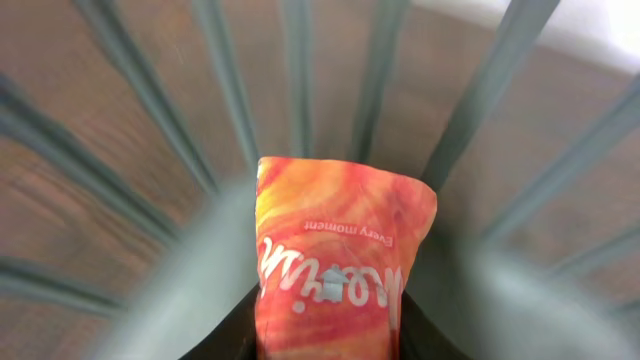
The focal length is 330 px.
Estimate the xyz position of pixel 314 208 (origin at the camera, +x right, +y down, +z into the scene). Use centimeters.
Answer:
(-0.2, 0.7, 7.7)

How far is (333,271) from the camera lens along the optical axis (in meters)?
0.070

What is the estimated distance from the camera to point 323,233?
7.4 centimetres

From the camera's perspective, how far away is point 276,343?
0.064 m

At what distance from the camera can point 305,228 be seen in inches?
2.92

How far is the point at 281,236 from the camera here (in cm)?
7.4

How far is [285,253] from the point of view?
7.2 cm

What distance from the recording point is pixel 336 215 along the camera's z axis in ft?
0.250

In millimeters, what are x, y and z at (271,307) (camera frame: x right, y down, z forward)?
(-11, 27, 68)

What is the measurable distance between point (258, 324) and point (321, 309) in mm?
14

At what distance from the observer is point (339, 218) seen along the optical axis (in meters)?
0.076

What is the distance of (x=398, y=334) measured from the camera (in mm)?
64

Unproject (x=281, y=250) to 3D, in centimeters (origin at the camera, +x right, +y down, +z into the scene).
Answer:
(-0.9, 1.6, 7.3)
